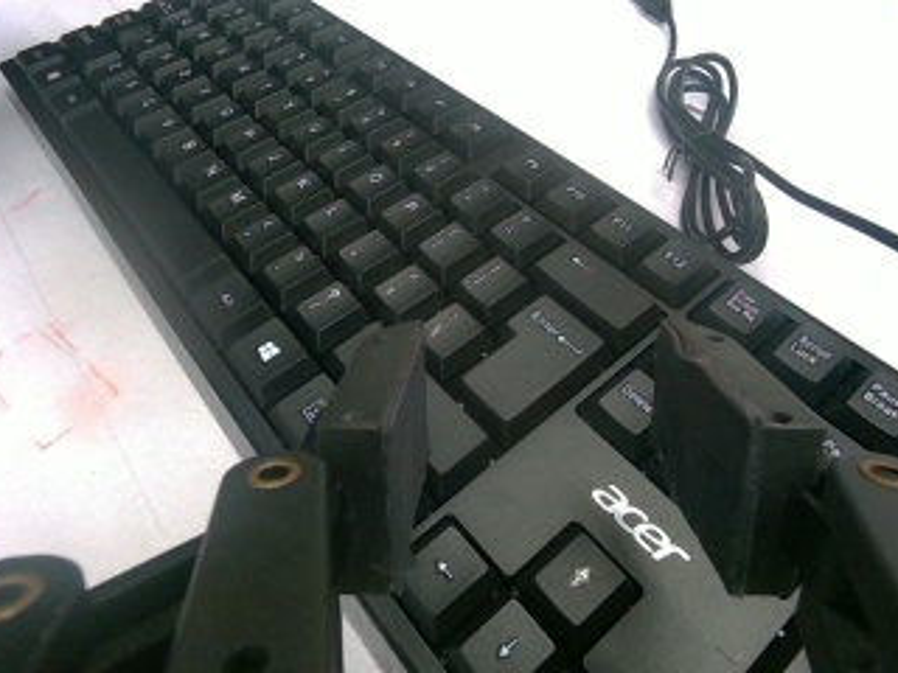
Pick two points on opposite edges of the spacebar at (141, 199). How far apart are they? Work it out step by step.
Real span ≈ 1.7 cm
Edge pixels: (121, 215), (163, 183)
Span in pixels = sqrt((163 - 121)^2 + (215 - 183)^2) = 53 px
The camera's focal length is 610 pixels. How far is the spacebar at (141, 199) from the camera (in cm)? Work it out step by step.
Distance from the camera = focal length * real span / span in pixels = 610 * 1.7 / 53 = 19.6 cm
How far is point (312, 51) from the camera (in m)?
0.25
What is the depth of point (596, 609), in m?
0.12
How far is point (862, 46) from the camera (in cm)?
28.3
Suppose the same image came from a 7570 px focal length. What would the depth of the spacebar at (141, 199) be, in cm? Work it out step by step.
Distance from the camera = focal length * real span / span in pixels = 7570 * 1.7 / 53 = 242.8 cm
